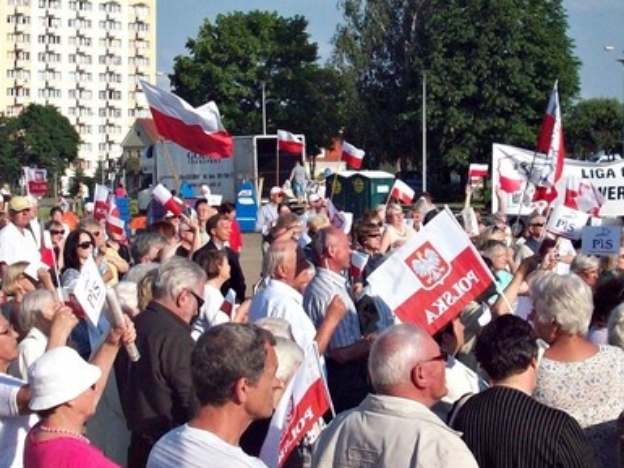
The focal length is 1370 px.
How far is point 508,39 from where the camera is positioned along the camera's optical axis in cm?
6691

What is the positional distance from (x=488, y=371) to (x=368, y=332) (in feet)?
10.4

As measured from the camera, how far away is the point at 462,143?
223 feet

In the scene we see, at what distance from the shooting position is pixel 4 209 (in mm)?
14938

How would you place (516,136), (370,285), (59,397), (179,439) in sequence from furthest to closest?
(516,136)
(370,285)
(59,397)
(179,439)

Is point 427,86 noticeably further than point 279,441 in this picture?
Yes

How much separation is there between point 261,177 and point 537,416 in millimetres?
52056

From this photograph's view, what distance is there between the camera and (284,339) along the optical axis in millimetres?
5289

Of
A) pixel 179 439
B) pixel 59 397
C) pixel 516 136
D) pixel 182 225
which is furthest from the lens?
pixel 516 136

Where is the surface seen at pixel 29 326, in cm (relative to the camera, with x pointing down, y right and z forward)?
(48, -147, 721)

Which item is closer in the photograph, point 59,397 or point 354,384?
point 59,397

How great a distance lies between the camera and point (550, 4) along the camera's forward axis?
6950 cm

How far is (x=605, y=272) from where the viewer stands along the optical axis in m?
9.09

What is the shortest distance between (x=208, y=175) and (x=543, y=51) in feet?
162

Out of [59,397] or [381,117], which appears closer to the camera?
[59,397]

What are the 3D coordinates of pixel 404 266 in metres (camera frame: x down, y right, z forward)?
(0.17, 0.47, 7.01)

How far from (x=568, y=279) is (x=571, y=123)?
66.7m

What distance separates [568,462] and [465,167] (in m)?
63.9

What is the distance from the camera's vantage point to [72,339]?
9026mm

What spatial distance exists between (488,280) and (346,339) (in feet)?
2.96

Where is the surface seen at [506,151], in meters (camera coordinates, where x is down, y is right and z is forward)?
(-1.21, 2.84, 19.96)

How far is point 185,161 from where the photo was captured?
21474 mm

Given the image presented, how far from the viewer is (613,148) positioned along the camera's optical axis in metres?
76.1
